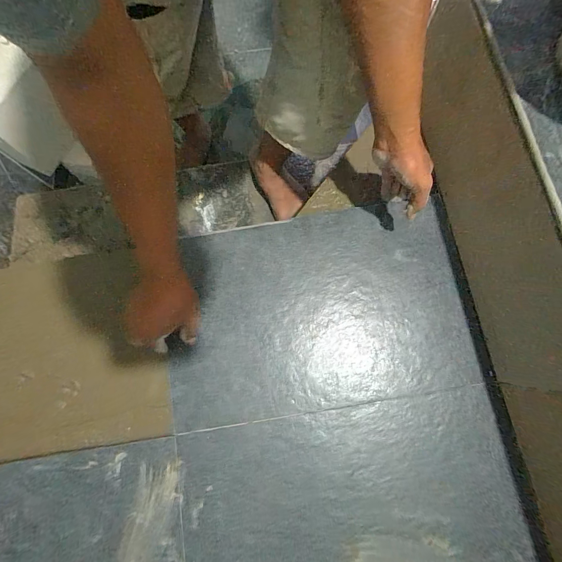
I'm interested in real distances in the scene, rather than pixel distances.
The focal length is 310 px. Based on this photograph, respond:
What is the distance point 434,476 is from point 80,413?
0.572m

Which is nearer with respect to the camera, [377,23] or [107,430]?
[377,23]

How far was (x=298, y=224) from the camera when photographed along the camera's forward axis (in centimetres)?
55.8

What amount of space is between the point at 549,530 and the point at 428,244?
1.479ft

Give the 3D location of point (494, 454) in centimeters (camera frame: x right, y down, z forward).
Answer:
(32.9, 26.8, 48.2)

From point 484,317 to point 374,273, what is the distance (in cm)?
19.0

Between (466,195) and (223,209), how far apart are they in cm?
53.8

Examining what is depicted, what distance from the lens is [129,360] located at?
521 mm

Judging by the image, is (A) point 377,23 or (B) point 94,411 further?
(B) point 94,411

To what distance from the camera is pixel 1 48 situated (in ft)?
2.156

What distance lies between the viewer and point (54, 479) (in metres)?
0.485

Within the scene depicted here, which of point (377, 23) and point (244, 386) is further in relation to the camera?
point (244, 386)

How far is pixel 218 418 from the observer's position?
1.638 feet

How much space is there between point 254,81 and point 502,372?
126.5cm

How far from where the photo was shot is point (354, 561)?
45.5 cm

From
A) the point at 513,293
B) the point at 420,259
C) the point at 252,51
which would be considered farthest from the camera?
the point at 252,51

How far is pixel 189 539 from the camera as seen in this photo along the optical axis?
46.6cm

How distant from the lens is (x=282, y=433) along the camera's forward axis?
19.41 inches

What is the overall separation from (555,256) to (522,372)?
18.3 centimetres

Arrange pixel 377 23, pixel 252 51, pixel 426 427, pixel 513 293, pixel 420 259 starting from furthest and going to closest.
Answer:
pixel 252 51 → pixel 420 259 → pixel 426 427 → pixel 513 293 → pixel 377 23

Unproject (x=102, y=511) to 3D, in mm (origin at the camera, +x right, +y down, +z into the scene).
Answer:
(-273, 353, 477)

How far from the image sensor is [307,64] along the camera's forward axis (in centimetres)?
43.2

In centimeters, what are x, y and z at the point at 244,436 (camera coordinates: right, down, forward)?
(-5.7, 24.6, 49.3)
